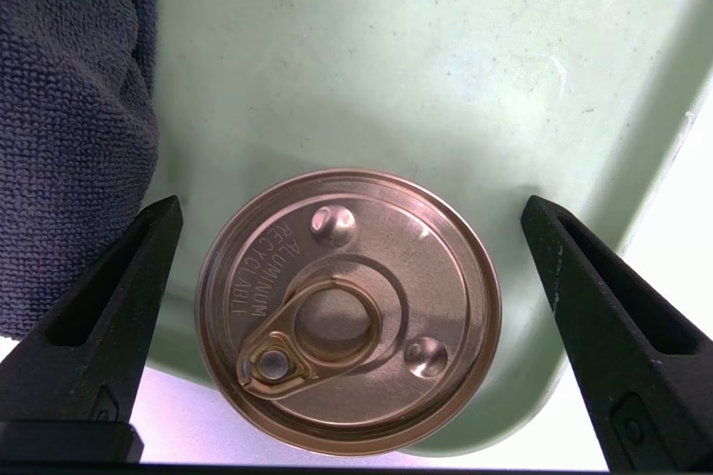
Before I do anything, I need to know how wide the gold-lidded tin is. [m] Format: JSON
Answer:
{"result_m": 0.072}
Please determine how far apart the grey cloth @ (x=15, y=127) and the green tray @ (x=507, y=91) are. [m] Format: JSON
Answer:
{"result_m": 0.119}
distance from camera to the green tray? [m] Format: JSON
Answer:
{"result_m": 0.125}
